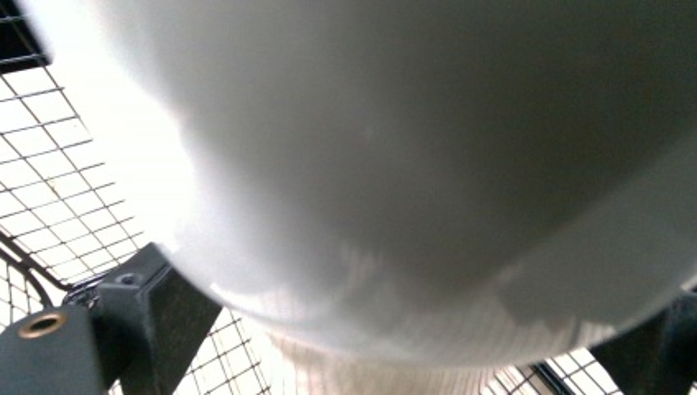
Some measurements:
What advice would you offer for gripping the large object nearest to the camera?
Grip gently; its smooth surface may slip.
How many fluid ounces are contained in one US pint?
One US pint contains 16 US fluid ounces.
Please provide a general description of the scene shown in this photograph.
A smooth, glossy, rounded object in white and grey tones fills most of the view, with a bright glare on its left side. Dark gripper parts appear near the lower corners, and a thin dark wire grid is visible against a pale background.
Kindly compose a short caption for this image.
A shiny, curved object is seen at close range from a gripper-mounted camera.
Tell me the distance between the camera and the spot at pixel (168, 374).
I'd estimate 67 mm.
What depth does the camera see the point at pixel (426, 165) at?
Somewhere near 53 mm.
